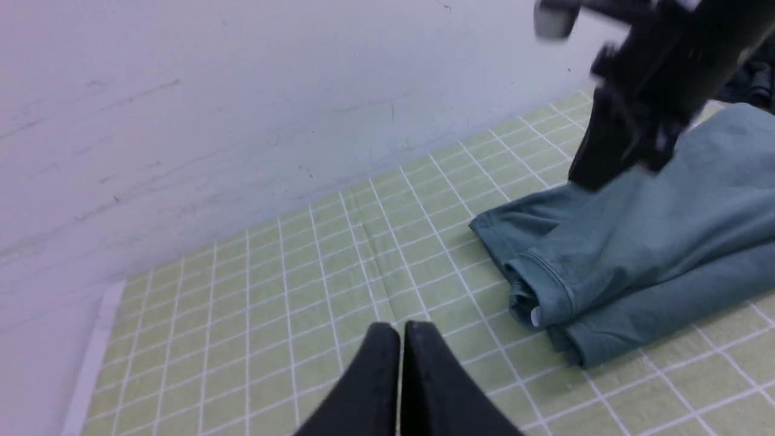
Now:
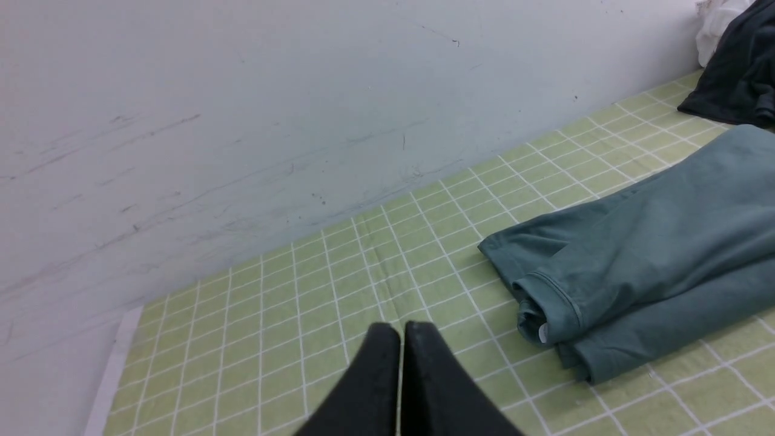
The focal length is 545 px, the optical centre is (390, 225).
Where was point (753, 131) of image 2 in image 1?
[749, 110]
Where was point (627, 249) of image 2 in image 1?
[621, 232]
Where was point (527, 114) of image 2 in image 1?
[519, 86]
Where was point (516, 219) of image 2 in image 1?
[507, 197]
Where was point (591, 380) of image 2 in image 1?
[583, 364]
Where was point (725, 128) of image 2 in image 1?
[721, 106]
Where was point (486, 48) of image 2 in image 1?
[480, 18]
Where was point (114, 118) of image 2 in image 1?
[90, 87]
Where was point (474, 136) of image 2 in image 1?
[465, 109]
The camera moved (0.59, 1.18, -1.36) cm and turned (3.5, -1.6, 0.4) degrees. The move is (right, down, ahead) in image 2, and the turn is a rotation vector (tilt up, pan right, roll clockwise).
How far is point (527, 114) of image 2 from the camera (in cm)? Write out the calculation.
In image 1: (519, 86)
Lens distortion: small
Without the rotation = (519, 86) rotated by (-3.5, 1.6, -0.4) degrees = (532, 119)
Parallax in x = 532 − 527 = 5 px, too small to triangulate
Depth ≈ 81.7 cm
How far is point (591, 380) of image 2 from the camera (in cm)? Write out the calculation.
In image 1: (583, 364)
Lens distortion: small
Without the rotation = (583, 364) rotated by (-3.5, 1.6, -0.4) degrees = (605, 400)
Parallax in y = 400 − 380 = 20 px
Pixels from centre = 400 − 225 = 175 px
Depth = (focal length × move down − pixels from centre × move ahead) / parallax = (545 × 1.18 − 175 × (-1.36)) / 20 = (643.1 − (-238)) / 20 = 881.1 / 20 = 44.1 cm
